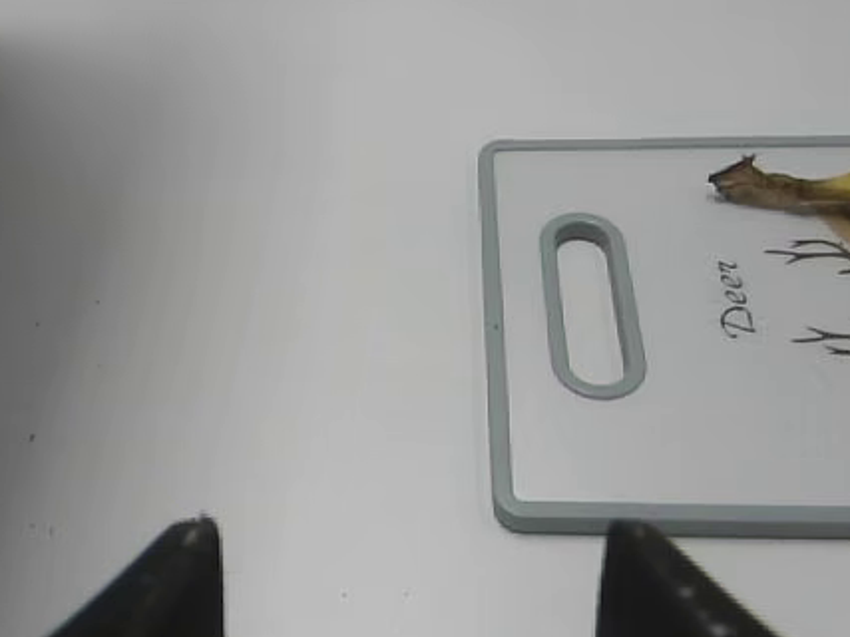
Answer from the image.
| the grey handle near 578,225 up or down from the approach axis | down |
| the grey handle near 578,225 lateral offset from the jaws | right by 3.4in |
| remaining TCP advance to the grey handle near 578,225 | 14.3in |
